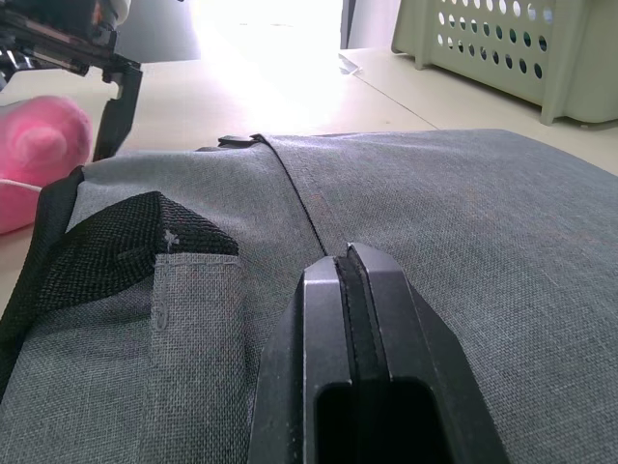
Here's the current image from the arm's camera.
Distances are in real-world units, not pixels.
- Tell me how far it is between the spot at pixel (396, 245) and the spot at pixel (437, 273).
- I get 1.7 cm.
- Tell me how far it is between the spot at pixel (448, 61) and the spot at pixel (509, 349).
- I get 43.7 cm.
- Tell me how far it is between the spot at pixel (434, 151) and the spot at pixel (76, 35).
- I get 20.0 cm.
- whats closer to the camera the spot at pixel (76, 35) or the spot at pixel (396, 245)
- Should be the spot at pixel (396, 245).
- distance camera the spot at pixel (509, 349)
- I'd say 8.8 cm.
